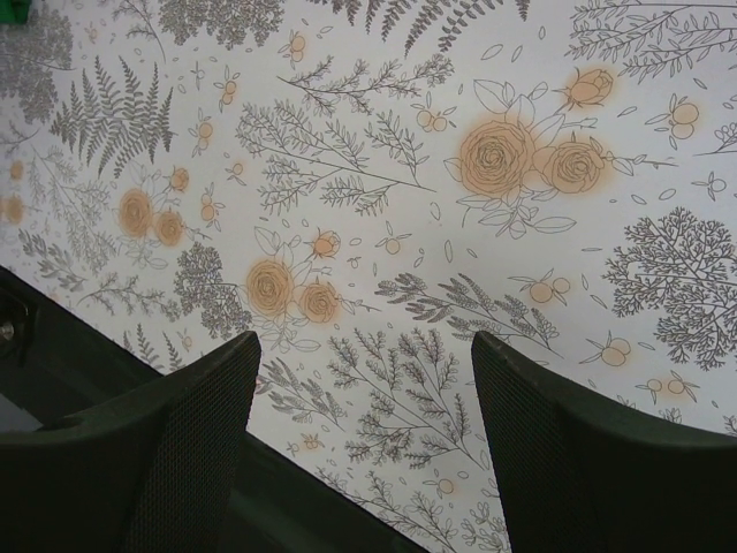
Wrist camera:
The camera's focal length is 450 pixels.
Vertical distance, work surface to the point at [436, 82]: 0.0 cm
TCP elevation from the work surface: 12.4 cm
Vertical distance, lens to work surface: 25.7 cm
